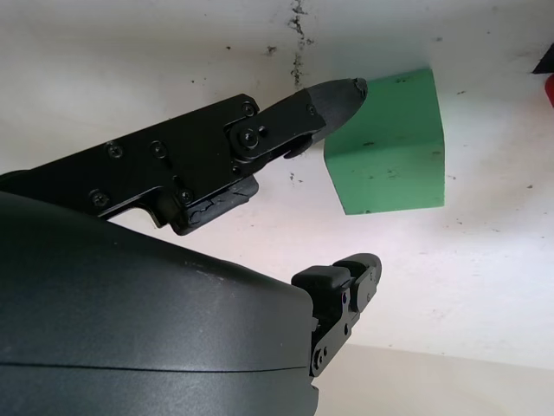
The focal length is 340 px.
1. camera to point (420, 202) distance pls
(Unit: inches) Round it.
About 6 in.
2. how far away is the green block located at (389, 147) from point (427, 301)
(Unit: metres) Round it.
Roughly 0.32 m.
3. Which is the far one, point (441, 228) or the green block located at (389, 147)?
It's point (441, 228).
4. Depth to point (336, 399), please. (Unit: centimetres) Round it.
73 cm, roughly.
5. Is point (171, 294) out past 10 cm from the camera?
no
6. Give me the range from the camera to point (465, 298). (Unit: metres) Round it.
Estimated at 0.37 m.
